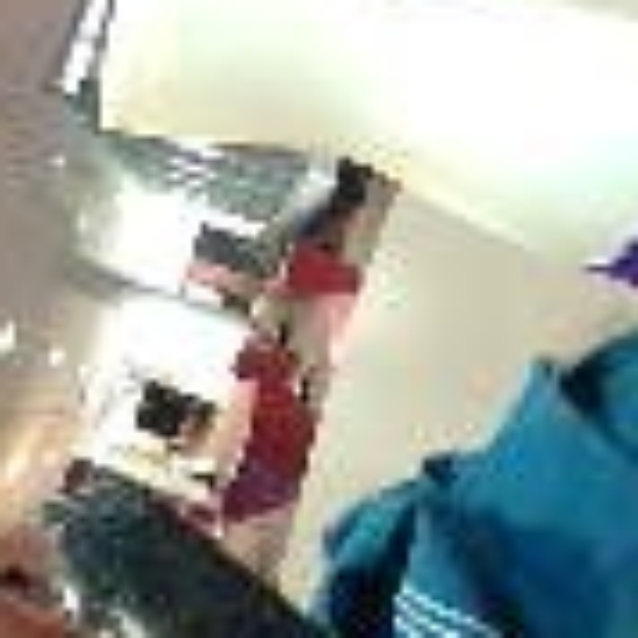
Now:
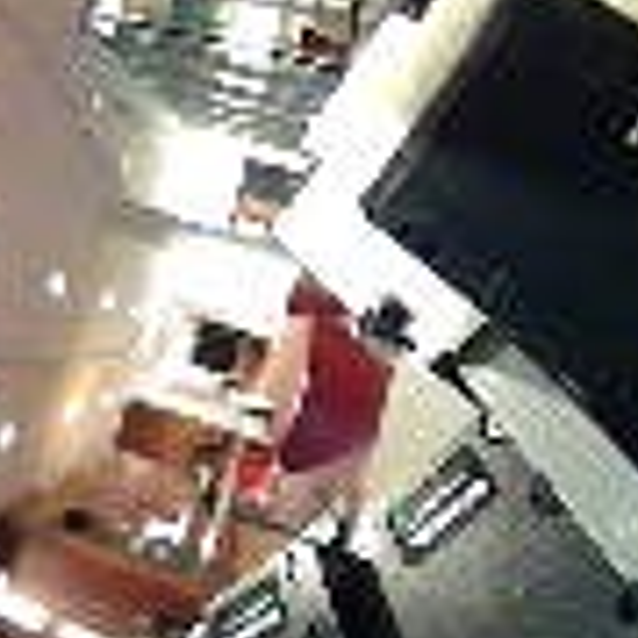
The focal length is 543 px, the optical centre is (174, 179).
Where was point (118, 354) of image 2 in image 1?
[62, 413]
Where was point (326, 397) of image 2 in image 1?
[264, 451]
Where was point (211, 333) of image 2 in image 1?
[158, 397]
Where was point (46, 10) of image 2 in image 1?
[16, 65]
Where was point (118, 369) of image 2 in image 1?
[62, 427]
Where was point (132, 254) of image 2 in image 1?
[83, 312]
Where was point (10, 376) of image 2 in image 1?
out of view
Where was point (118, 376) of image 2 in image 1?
[62, 435]
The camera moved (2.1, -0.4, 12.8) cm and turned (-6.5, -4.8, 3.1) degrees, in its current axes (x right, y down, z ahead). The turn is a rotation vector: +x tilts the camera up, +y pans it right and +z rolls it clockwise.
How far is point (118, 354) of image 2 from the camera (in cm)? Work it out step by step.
Match in image 1: (62, 413)
Lens distortion: too large to triangulate
Depth by eye ~ 653.8 cm
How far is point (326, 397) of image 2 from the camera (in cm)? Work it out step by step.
Match in image 1: (264, 451)
Lens distortion: too large to triangulate
Depth by eye ~ 151.6 cm
